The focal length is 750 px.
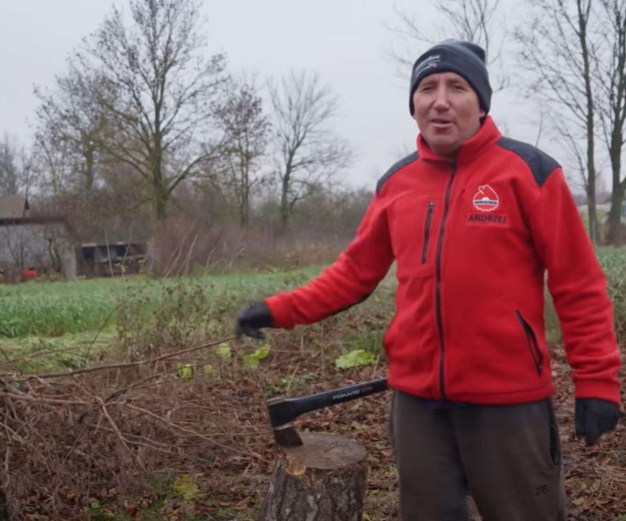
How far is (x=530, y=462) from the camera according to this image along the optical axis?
2.15 meters

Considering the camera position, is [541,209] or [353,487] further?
[353,487]

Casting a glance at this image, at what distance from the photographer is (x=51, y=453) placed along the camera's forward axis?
3.69 metres

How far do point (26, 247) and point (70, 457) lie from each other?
16.3 meters

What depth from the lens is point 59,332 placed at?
28.8 feet

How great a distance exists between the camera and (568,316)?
2.14 metres

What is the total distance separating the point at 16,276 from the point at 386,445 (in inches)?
613

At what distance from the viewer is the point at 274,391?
6410 millimetres

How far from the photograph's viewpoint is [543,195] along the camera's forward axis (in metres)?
2.13

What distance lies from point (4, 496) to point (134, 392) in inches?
34.5

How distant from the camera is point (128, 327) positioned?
6.12m

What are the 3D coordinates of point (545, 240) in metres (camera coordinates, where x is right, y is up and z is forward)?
(0.66, 0.06, 2.14)

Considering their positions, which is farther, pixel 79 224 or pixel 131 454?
pixel 79 224

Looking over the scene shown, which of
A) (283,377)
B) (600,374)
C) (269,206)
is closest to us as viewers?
(600,374)

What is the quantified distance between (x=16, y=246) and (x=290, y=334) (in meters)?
12.6

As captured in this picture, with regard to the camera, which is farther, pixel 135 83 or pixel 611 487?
pixel 135 83

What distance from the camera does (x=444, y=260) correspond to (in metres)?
2.20

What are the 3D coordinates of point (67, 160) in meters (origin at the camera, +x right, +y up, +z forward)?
(-8.65, 3.52, 26.33)

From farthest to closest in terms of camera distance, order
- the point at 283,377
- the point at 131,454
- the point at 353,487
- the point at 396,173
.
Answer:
the point at 283,377 → the point at 131,454 → the point at 353,487 → the point at 396,173

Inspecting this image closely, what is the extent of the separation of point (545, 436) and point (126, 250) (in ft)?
16.6

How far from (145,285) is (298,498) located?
149 inches

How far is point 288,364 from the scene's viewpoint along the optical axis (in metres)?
7.21

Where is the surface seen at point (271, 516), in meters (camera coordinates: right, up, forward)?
(-0.17, -1.07, 3.10)
